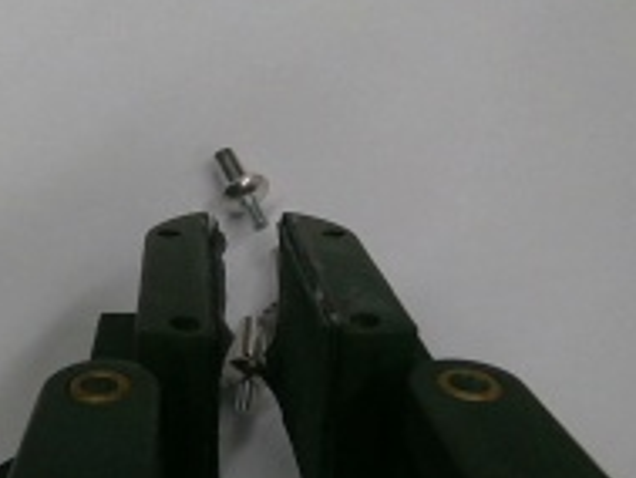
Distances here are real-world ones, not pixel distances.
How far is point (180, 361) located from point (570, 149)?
10.3 centimetres

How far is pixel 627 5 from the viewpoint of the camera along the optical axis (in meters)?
0.17

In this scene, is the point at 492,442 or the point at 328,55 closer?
the point at 492,442

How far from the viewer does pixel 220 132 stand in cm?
13.7

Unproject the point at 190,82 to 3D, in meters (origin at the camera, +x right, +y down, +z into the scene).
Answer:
(-0.025, -0.030, 0.140)

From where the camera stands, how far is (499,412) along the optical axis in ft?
0.23

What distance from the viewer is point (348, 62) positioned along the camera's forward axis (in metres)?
0.15

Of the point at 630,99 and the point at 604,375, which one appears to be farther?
the point at 630,99

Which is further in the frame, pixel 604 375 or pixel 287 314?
pixel 604 375

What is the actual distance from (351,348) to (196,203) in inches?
2.35

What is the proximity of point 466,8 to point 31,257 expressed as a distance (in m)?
0.10

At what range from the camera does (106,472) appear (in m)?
0.06

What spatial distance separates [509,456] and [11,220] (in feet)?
0.30

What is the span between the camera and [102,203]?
0.415 feet

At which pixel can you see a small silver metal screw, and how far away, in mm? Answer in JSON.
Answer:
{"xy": [247, 365], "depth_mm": 109}

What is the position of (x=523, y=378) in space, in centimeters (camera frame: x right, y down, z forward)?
(3.4, 2.4, 13.1)

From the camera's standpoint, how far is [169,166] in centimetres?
13.2

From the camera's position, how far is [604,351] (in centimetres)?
13.6
